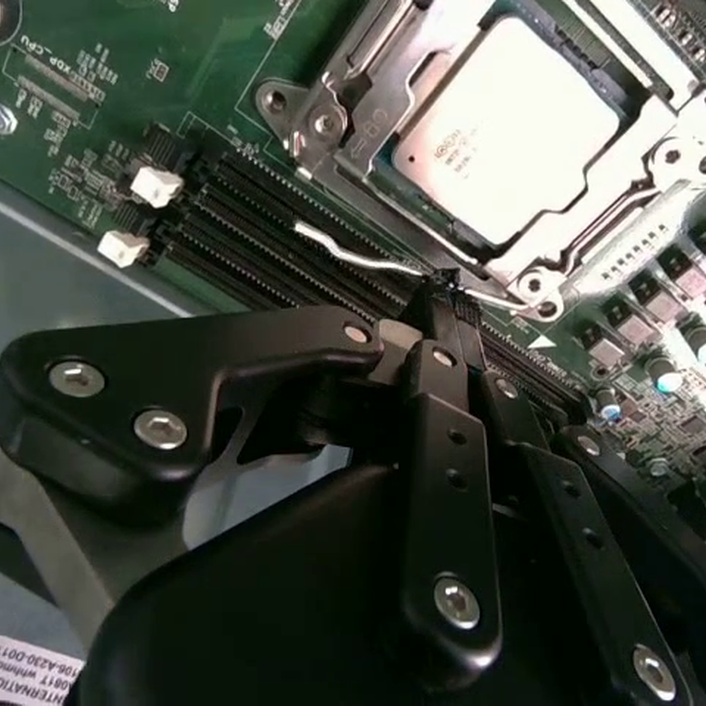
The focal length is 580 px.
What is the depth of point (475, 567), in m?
0.069
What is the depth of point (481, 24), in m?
0.125
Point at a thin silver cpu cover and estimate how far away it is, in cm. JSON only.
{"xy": [502, 147], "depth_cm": 13.8}
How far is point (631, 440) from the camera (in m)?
0.204
